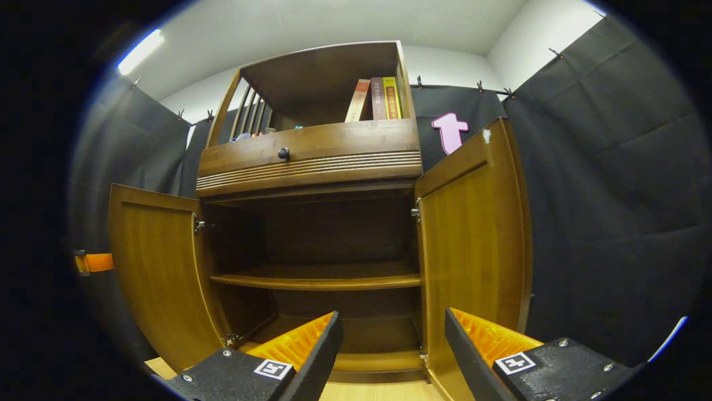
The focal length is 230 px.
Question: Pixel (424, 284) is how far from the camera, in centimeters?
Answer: 41.2cm

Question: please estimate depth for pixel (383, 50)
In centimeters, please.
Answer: 62.8cm

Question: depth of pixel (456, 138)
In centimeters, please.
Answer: 101.1cm

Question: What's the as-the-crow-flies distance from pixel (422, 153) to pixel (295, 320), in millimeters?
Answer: 1050mm

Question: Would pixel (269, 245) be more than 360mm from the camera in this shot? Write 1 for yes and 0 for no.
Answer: 1

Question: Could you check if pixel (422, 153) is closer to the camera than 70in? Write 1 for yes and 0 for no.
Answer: 1

